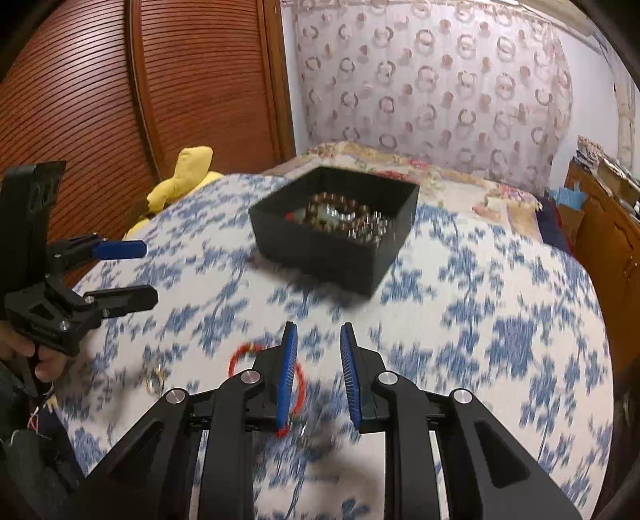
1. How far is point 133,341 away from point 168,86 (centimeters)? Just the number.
91.7
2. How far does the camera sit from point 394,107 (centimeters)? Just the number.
159.0
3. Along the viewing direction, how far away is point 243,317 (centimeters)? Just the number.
20.0
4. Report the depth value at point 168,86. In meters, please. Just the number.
0.581
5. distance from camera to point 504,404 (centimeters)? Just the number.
11.8
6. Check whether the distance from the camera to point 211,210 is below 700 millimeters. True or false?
true
